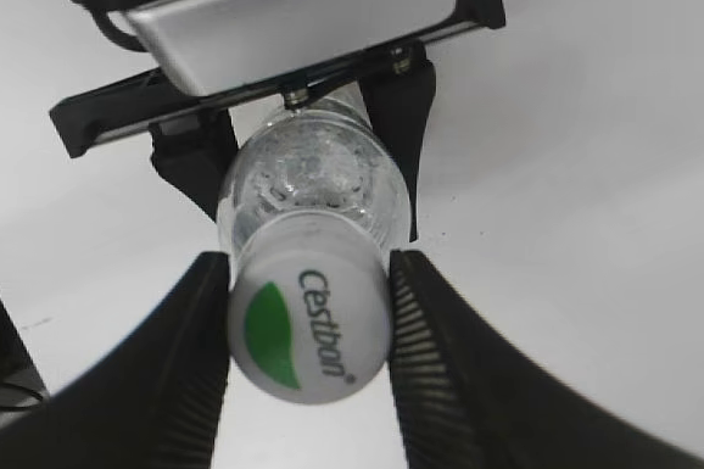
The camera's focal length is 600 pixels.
Input: Is the white cap less than 30 mm away from the gripper tips or not?
Output: yes
Input: From the tips of the fingers, how far is it to the bottle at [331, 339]? Tell me briefly.
Output: I'd put it at 17 mm.
